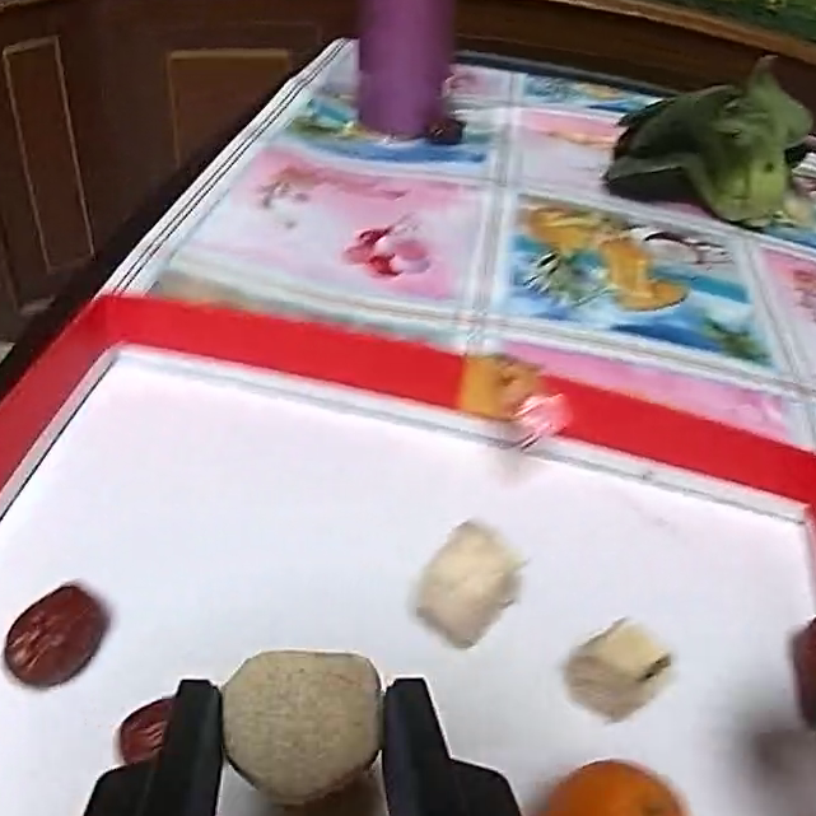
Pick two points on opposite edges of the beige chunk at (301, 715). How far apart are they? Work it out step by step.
Actual size ~ 2.3 cm
Opposite edges: (301, 652), (301, 803)
Size in the image = 803 - 652 = 151 px
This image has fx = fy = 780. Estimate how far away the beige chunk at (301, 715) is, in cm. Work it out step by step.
Depth = focal length * actual size / size in the image = 780 * 2.3 / 151 = 11.9 cm
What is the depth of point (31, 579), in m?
0.201
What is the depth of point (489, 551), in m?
0.181
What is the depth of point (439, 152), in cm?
42.5
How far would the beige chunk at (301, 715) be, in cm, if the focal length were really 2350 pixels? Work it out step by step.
Depth = focal length * actual size / size in the image = 2350 * 2.3 / 151 = 35.8 cm
